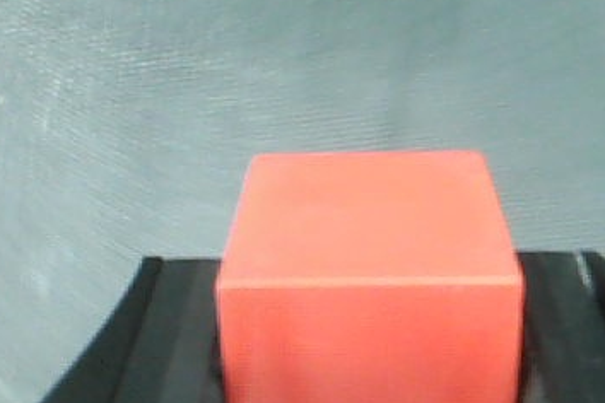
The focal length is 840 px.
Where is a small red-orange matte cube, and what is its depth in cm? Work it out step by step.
Position in the image: (370, 286)
Endpoints: (220, 337), (521, 328)
Span in the image = √((521 − 220)² + (337 − 328)²) = 301 px
Physical span ≈ 3.3 cm
Distance = focal length × physical span / span in the image = 840 × 3.3 / 301 = 9.2 cm
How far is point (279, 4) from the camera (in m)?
0.20
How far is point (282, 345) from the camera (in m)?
0.09
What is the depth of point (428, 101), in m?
0.20
